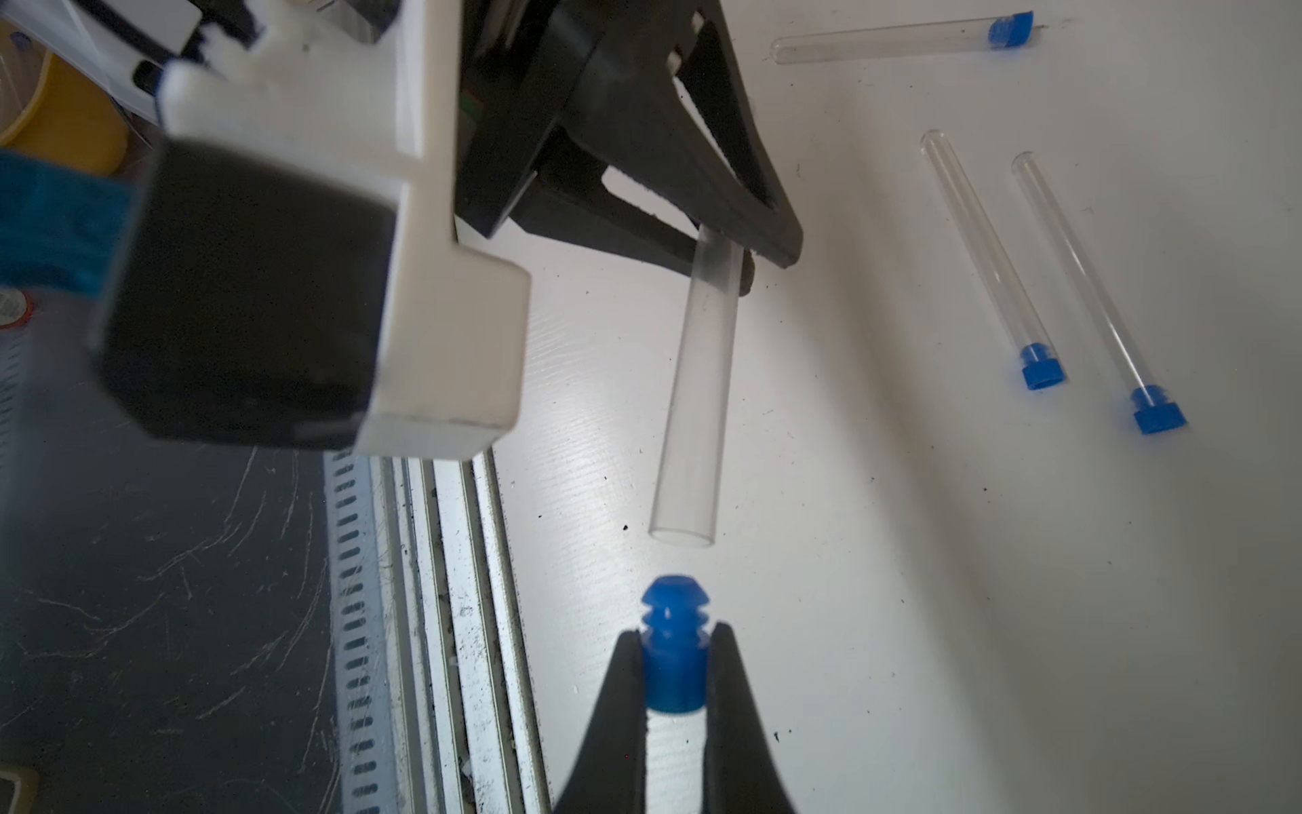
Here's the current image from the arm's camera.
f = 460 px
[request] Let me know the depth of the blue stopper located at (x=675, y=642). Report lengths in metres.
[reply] About 0.089 metres.
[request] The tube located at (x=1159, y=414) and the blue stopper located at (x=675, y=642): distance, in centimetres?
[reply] About 27.7 centimetres.
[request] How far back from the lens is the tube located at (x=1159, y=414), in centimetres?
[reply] About 22.2 centimetres.
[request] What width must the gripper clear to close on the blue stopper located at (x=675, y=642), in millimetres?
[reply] About 13 millimetres.
